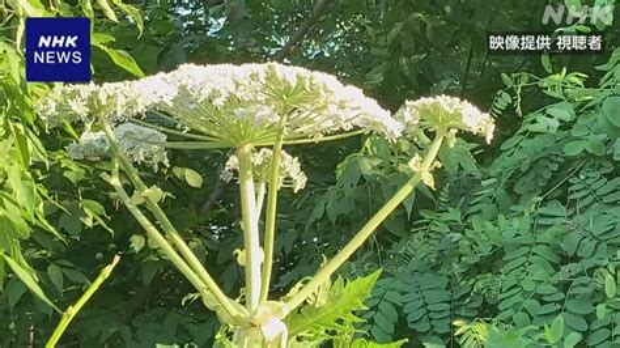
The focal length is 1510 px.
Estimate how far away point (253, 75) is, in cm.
190.9
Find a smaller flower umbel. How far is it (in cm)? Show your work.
Pixel: (445, 115)
Edges: (399, 110), (493, 123)
Size in the image = sqrt((493 - 399)^2 + (123 - 110)^2) = 95 px
Physical size ≈ 12.9 cm
Distance = focal length * physical size / size in the image = 1510 * 12.9 / 95 = 205.0 cm
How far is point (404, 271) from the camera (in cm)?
309.5
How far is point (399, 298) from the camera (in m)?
3.001
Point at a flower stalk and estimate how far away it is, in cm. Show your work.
Pixel: (169, 230)
Edges: (103, 123), (237, 319)
Size in the image = sqrt((237 - 103)^2 + (319 - 123)^2) = 237 px
Physical size ≈ 31.1 cm
Distance = focal length * physical size / size in the image = 1510 * 31.1 / 237 = 198.1 cm
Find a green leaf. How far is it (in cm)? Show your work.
Pixel: (334, 308)
Edges: (289, 334), (379, 274)
Size in the image = sqrt((379 - 289)^2 + (334 - 274)^2) = 108 px
Physical size ≈ 14.9 cm
Distance = focal length * physical size / size in the image = 1510 * 14.9 / 108 = 208.3 cm
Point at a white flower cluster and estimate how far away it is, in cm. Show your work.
Pixel: (228, 102)
Edges: (45, 97), (400, 126)
Size in the image = sqrt((400 - 45)^2 + (126 - 97)^2) = 356 px
Physical size ≈ 45.8 cm
Distance = focal length * physical size / size in the image = 1510 * 45.8 / 356 = 194.3 cm
